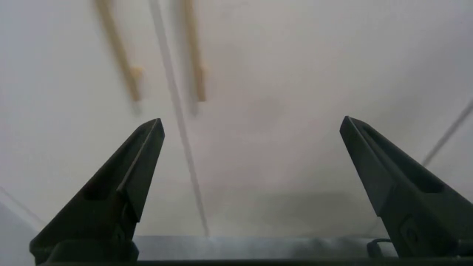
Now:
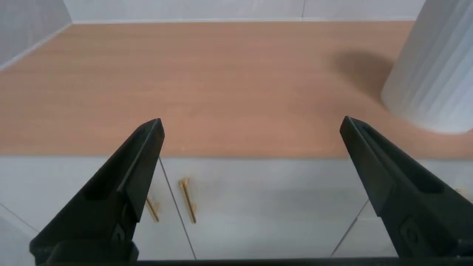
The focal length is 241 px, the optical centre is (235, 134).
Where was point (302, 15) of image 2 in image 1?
out of view
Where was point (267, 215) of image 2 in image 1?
[283, 139]
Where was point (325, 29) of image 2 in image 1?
out of view
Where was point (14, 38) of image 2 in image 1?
out of view
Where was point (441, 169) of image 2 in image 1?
out of view
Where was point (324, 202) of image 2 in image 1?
[379, 104]
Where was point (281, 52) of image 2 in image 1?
out of view
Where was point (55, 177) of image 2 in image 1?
out of view
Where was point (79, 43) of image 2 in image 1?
out of view
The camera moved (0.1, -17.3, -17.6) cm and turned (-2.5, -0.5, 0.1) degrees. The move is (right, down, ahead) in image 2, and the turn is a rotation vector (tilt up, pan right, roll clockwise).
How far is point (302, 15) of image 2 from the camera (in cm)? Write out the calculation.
Match in image 1: out of view, so can't triangulate
Depth by eye ≈ 72.8 cm
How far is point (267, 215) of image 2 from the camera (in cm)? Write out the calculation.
Match in image 1: (283, 139)
Lens distortion: small
With the camera's turn undone = (283, 139) rotated by (2.5, 0.5, -0.1) degrees = (285, 128)
Shift in y = 128 − 215 = -87 px
Pixels from centre = 128 − 134 = -6 px
Depth = (focal length × move down − pixels from centre × move ahead) ÷ shift = (241 × (-17.3) − (-6) × (-17.6)) ÷ (-87) = (-4169.3 − 105.6) ÷ (-87) = -4274.9 ÷ (-87) = 49.1 cm
